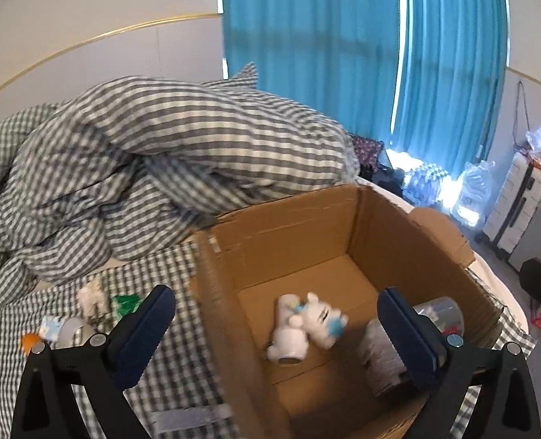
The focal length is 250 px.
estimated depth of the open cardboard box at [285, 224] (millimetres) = 344
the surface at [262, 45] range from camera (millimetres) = 1175
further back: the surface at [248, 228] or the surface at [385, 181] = surface at [385, 181]
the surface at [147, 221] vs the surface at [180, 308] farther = surface at [147, 221]
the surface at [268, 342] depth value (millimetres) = 314
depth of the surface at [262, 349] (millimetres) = 306
